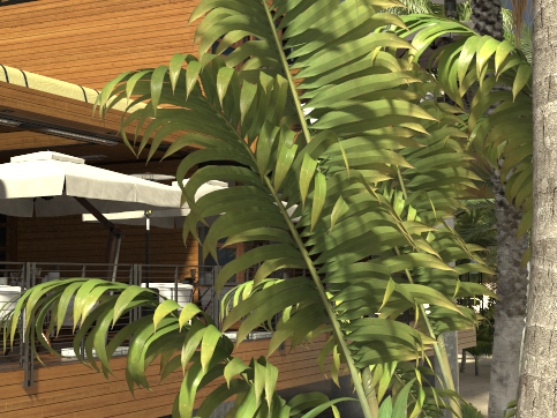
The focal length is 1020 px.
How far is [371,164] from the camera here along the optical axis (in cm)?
396

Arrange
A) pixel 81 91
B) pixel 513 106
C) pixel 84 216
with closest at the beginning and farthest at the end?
1. pixel 513 106
2. pixel 84 216
3. pixel 81 91

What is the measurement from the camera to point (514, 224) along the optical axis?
1226cm

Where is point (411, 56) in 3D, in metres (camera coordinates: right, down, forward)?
(0.49, -0.56, 3.70)

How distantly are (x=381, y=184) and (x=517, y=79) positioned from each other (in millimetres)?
2247

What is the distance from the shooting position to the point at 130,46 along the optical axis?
61.0 ft

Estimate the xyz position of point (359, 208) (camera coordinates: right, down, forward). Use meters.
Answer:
(0.29, 0.00, 3.62)

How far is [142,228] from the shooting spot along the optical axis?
18.2m

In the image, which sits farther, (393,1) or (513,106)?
(513,106)

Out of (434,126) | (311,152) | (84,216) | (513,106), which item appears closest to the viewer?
(311,152)

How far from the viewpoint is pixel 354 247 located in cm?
373

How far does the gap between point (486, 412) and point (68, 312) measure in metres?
9.89

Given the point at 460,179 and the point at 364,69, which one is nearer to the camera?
the point at 364,69

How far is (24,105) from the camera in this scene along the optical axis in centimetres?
1308

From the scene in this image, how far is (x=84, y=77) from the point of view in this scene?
1901cm

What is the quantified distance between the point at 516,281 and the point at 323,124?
885cm

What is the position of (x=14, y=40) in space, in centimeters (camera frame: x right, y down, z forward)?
(-509, -324, 1982)

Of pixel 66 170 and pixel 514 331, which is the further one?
pixel 514 331

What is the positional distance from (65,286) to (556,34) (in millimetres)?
2055

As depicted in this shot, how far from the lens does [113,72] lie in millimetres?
18720

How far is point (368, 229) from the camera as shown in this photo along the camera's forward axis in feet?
12.0

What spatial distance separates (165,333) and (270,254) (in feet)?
1.80

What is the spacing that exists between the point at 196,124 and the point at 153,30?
1511 centimetres
